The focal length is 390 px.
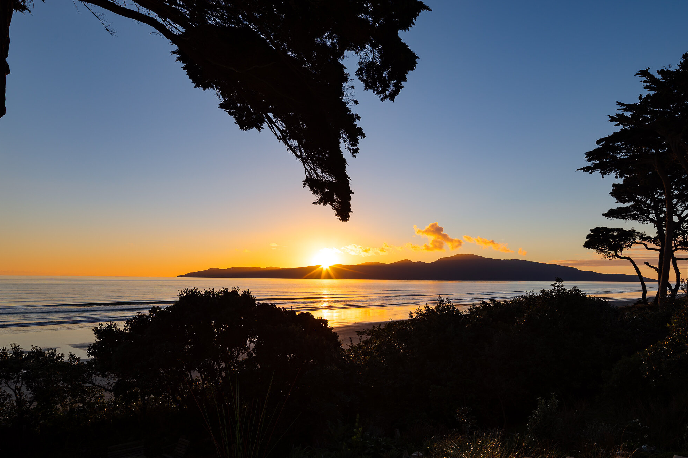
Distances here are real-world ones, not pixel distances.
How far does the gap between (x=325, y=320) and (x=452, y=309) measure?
315cm

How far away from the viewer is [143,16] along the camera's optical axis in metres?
6.20

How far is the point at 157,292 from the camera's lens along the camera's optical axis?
6159 centimetres

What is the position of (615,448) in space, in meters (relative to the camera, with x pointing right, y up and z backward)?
(2.93, -2.37, -3.95)

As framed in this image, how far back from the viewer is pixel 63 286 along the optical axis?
253ft

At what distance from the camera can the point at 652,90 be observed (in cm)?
1694

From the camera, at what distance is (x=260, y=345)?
7.76 m

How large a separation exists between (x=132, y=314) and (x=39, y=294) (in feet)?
107

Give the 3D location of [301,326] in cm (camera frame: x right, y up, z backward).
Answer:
(-87, -209, -842)

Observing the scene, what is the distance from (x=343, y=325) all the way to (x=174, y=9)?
22.7m

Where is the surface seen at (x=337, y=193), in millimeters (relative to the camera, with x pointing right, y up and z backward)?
(-84, 569, -6467)

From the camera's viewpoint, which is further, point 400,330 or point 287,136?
point 400,330

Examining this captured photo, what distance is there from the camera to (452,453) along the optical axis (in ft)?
10.8

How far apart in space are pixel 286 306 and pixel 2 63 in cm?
3856

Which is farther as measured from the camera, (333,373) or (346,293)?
(346,293)

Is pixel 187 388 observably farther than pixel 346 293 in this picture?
No

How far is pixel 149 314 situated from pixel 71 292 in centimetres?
6213

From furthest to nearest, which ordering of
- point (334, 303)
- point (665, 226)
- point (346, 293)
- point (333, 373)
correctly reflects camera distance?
point (346, 293), point (334, 303), point (665, 226), point (333, 373)

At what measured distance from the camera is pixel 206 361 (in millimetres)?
7728

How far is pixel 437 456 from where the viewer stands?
11.4 feet

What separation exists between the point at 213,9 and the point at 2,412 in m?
7.74

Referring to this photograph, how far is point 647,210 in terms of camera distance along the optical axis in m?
24.2

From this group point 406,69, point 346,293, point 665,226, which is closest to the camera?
point 406,69
